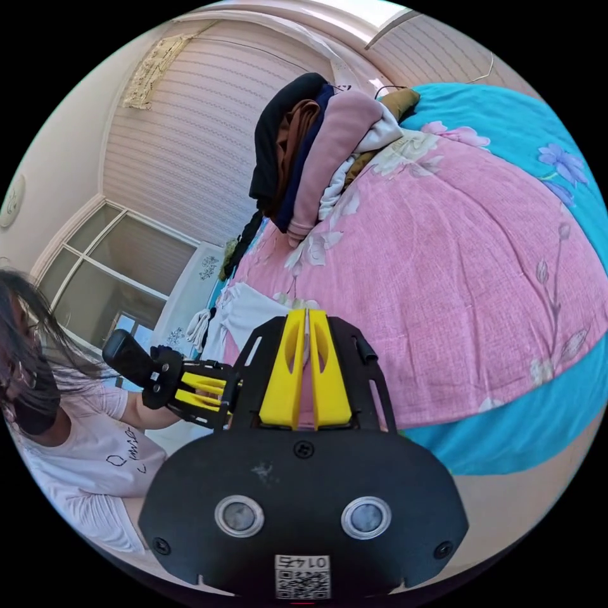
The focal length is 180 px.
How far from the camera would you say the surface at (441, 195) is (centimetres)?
13.5 centimetres
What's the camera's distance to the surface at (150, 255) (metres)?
1.885 metres
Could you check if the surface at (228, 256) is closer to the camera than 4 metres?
yes
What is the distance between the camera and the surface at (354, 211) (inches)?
10.2 inches
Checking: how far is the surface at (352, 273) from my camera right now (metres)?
0.208 metres
